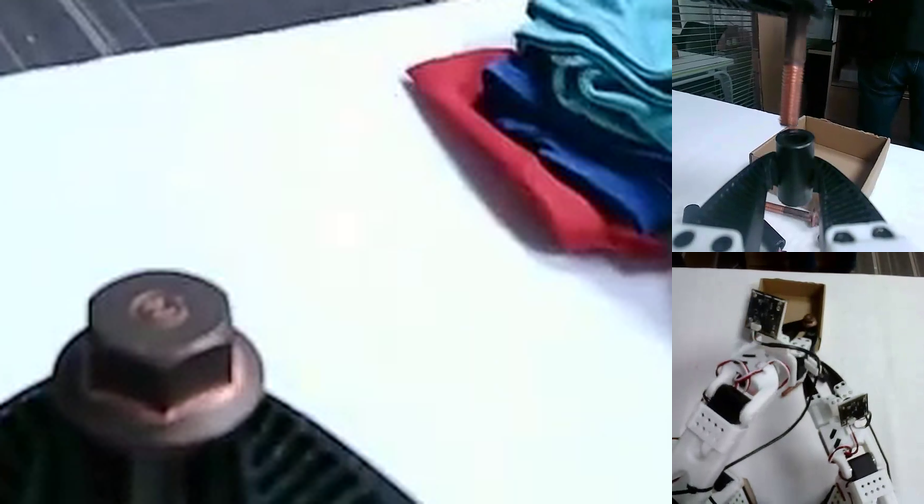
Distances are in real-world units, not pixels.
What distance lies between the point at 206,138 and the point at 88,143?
57 mm

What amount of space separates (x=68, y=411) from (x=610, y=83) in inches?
17.87

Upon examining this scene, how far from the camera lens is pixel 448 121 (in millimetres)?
557

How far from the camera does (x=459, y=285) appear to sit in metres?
0.481

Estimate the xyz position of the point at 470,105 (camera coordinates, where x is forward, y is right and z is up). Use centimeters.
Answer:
(56.7, 6.9, 7.5)

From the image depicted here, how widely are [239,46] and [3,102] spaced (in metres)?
0.133

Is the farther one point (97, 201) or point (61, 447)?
point (97, 201)

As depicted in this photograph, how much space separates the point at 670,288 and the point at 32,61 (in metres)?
1.262

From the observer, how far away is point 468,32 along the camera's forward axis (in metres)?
0.633

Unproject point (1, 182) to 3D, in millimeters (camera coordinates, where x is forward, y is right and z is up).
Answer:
(450, -142, 30)

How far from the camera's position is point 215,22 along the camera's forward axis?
1.786 metres

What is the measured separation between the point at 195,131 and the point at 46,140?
7.1cm

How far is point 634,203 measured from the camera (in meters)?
0.502

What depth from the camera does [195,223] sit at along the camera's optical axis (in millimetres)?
466

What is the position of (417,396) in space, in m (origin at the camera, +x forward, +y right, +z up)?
(0.432, 0.031, -0.056)

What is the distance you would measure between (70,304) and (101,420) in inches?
12.20

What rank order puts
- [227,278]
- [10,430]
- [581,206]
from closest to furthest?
[10,430]
[227,278]
[581,206]

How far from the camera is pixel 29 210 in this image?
44.3cm

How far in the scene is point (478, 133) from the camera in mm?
543

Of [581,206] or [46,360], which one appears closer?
[46,360]

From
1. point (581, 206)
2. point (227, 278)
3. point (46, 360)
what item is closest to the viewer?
point (46, 360)

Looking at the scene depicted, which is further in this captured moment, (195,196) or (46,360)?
(195,196)

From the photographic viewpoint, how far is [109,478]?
0.399 feet
